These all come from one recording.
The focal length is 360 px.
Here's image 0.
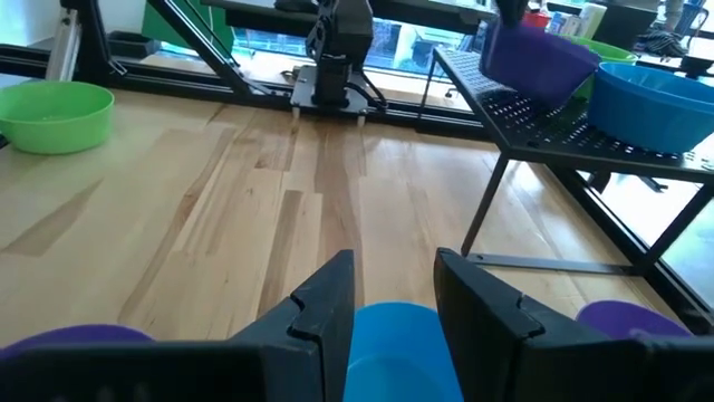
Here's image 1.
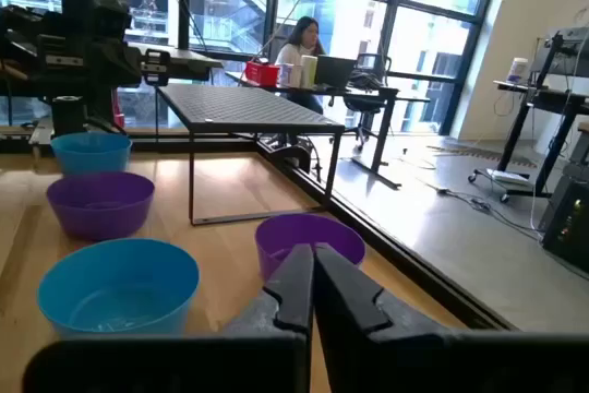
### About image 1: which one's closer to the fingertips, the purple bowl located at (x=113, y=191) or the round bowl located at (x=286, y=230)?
The round bowl.

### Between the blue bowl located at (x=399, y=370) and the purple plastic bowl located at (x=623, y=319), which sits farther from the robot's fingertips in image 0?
The purple plastic bowl.

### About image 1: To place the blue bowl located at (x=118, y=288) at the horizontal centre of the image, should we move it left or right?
Right.

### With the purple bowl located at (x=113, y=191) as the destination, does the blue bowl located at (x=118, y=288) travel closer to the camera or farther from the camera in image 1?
Farther.

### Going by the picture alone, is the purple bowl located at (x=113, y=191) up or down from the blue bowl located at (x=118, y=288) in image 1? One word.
Up.

